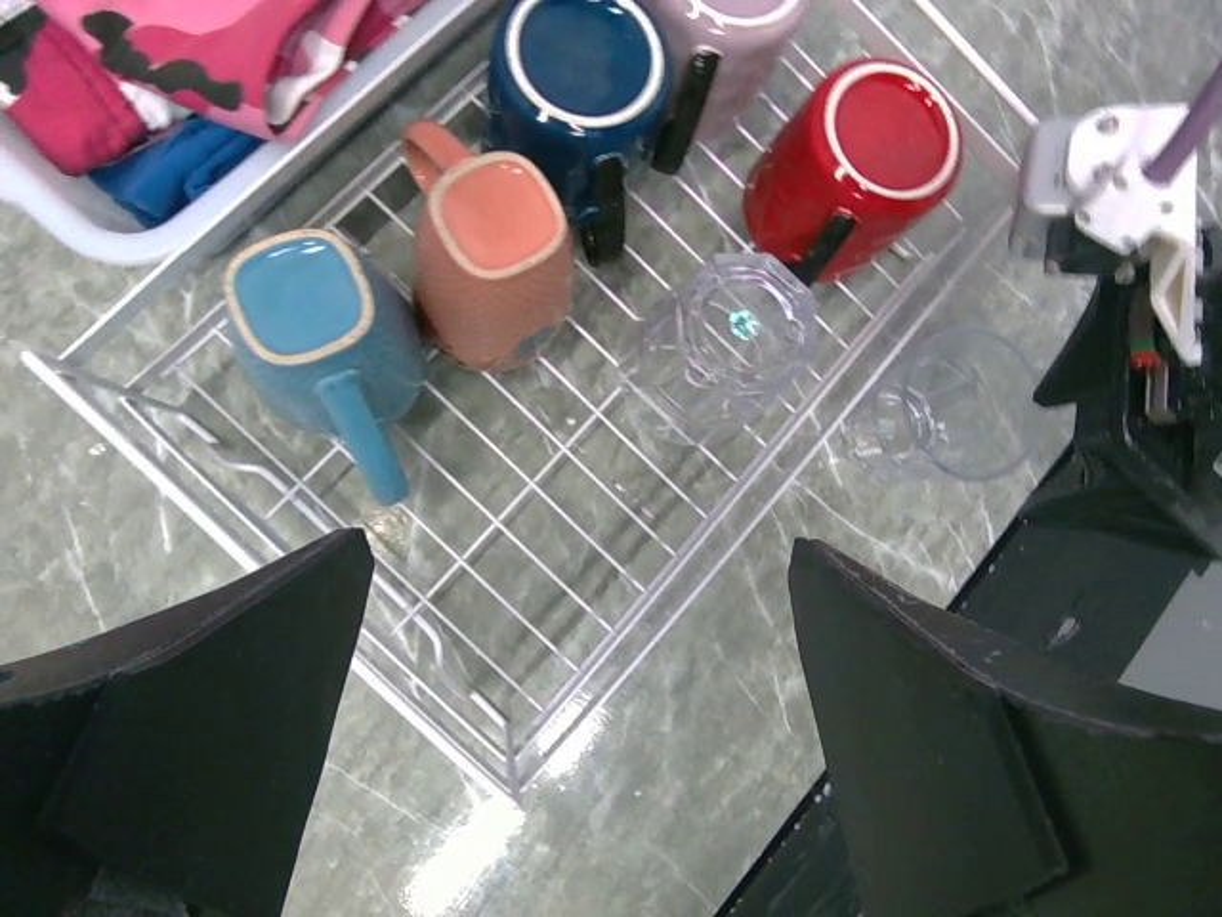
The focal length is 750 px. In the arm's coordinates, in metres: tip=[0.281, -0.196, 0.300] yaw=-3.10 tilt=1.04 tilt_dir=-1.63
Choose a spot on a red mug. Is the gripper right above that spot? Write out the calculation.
Red mug: at (860, 153)
Going straight down, the gripper lands at: (515, 568)
Offset right in the image ≈ 0.149 m
Offset up in the image ≈ 0.192 m
Image right, in the arm's axes = (cos(yaw), sin(yaw)) = (cos(-3.10), sin(-3.10)) = (-0.999, -0.042)
Image up, in the arm's axes = (-sin(yaw), cos(yaw)) = (0.042, -0.999)
Move = offset right * image right + offset up * image up = 0.149 * (-0.999, -0.042) + 0.192 * (0.042, -0.999) = (-0.141, -0.198) m
New position = tip + move = (0.281, -0.196) + (-0.141, -0.198) = (0.140, -0.394) m
Length of the move = sqrt((-0.141)^2 + (-0.198)^2) = 0.243 m
Lined up (within 0.02 m)? 0.243 >= 0.02, so no
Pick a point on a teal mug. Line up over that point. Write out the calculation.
Teal mug: at (306, 325)
Going straight down, the gripper lands at: (515, 568)
Offset right in the image ≈ -0.087 m
Offset up in the image ≈ 0.087 m
Image right, in the arm's axes = (cos(yaw), sin(yaw)) = (cos(-3.10), sin(-3.10)) = (-0.999, -0.042)
Image up, in the arm's axes = (-sin(yaw), cos(yaw)) = (0.042, -0.999)
Move = offset right * image right + offset up * image up = -0.087 * (-0.999, -0.042) + 0.087 * (0.042, -0.999) = (0.091, -0.083) m
New position = tip + move = (0.281, -0.196) + (0.091, -0.083) = (0.372, -0.279) m
Length of the move = sqrt(0.091^2 + (-0.083)^2) = 0.123 m
Already lined up (within 0.02 m)? 0.123 >= 0.02, so no
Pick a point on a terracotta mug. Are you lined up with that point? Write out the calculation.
Terracotta mug: at (493, 249)
Going straight down, the gripper lands at: (515, 568)
Offset right in the image ≈ -0.019 m
Offset up in the image ≈ 0.123 m
Image right, in the arm's axes = (cos(yaw), sin(yaw)) = (cos(-3.10), sin(-3.10)) = (-0.999, -0.042)
Image up, in the arm's axes = (-sin(yaw), cos(yaw)) = (0.042, -0.999)
Move = offset right * image right + offset up * image up = -0.019 * (-0.999, -0.042) + 0.123 * (0.042, -0.999) = (0.024, -0.122) m
New position = tip + move = (0.281, -0.196) + (0.024, -0.122) = (0.305, -0.318) m
Length of the move = sqrt(0.024^2 + (-0.122)^2) = 0.124 m
Lined up (within 0.02 m)? 0.124 >= 0.02, so no
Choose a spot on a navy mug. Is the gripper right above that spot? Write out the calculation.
Navy mug: at (573, 77)
Going straight down, the gripper lands at: (515, 568)
Offset right in the image ≈ 0.013 m
Offset up in the image ≈ 0.214 m
Image right, in the arm's axes = (cos(yaw), sin(yaw)) = (cos(-3.10), sin(-3.10)) = (-0.999, -0.042)
Image up, in the arm's axes = (-sin(yaw), cos(yaw)) = (0.042, -0.999)
Move = offset right * image right + offset up * image up = 0.013 * (-0.999, -0.042) + 0.214 * (0.042, -0.999) = (-0.004, -0.214) m
New position = tip + move = (0.281, -0.196) + (-0.004, -0.214) = (0.277, -0.410) m
Length of the move = sqrt((-0.004)^2 + (-0.214)^2) = 0.214 m
Lined up (within 0.02 m)? 0.214 >= 0.02, so no
